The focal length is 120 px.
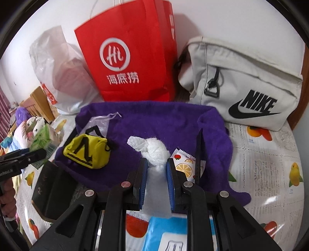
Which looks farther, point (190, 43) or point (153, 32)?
point (190, 43)

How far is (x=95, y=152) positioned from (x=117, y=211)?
181 mm

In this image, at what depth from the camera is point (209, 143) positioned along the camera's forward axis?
0.187 meters

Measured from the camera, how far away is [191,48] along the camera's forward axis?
192 millimetres

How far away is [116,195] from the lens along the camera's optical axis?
61mm

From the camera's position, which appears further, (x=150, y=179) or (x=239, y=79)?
(x=239, y=79)

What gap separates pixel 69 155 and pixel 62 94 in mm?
200

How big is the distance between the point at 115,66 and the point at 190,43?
6.97 inches

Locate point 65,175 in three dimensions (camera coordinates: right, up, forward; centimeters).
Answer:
(-17.4, -8.4, 16.5)

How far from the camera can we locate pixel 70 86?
0.887 feet

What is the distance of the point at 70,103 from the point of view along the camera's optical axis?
0.305m

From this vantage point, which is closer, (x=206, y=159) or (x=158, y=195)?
(x=158, y=195)

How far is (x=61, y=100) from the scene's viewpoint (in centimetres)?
28.1

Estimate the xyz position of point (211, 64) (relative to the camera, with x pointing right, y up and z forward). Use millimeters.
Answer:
(106, 130, 188)

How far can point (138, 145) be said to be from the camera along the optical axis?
12.1 centimetres

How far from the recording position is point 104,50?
209 millimetres

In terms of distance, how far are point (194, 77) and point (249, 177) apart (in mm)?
234
